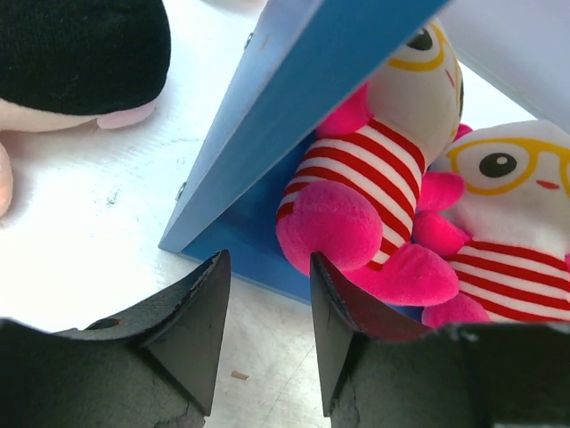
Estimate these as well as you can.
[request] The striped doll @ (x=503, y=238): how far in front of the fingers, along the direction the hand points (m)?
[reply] 0.048m
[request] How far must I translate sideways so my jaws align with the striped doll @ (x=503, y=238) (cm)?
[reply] 14.2cm right
